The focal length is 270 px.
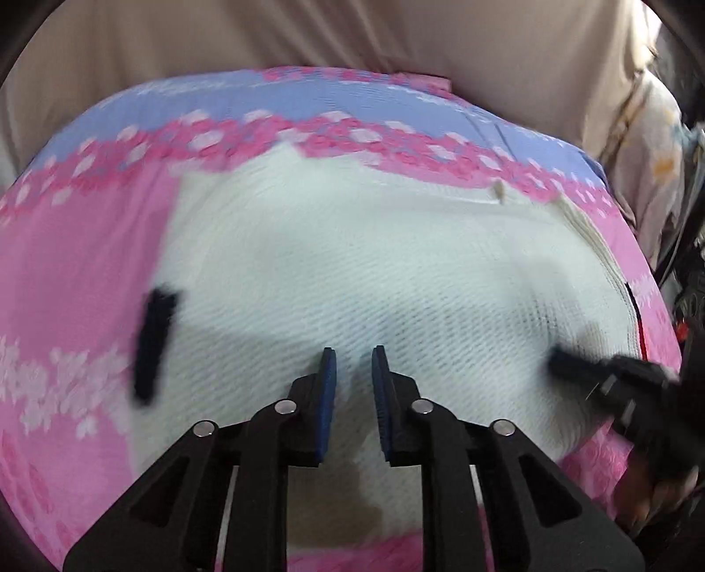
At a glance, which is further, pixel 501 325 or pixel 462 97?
pixel 462 97

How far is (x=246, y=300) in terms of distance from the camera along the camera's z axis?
0.133m

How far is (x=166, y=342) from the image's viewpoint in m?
0.117

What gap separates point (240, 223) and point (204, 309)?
61 millimetres

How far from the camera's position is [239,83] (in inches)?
12.75

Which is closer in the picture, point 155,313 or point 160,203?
point 155,313

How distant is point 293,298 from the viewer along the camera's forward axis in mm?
136

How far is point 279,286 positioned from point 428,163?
0.793 ft

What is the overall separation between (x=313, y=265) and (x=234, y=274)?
4.5cm

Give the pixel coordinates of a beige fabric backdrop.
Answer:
(352,34)

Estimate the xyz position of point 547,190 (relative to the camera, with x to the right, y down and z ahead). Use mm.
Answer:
(329, -158, 343)

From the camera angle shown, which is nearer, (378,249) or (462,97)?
(378,249)

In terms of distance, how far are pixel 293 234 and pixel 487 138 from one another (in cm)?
42.8

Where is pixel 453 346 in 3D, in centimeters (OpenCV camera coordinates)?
(5.2, 3.1, 12.7)

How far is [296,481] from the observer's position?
92 mm

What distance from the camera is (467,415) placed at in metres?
0.109

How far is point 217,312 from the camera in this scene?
0.420 feet

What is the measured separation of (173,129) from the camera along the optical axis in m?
0.228

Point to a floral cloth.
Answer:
(651,145)

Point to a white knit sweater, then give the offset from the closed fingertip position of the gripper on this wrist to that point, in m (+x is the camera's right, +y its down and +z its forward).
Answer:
(375, 263), offset (0.014, -0.047, 0.022)
